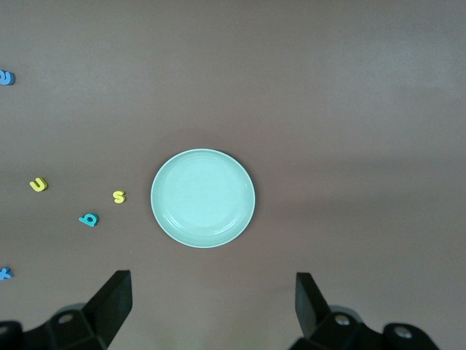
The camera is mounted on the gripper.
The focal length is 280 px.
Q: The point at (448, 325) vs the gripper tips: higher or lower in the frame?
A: lower
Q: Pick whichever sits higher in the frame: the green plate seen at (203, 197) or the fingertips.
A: the green plate seen at (203, 197)
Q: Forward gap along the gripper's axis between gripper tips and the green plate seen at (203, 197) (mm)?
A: approx. 391 mm
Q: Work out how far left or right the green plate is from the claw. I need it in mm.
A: left 47 mm
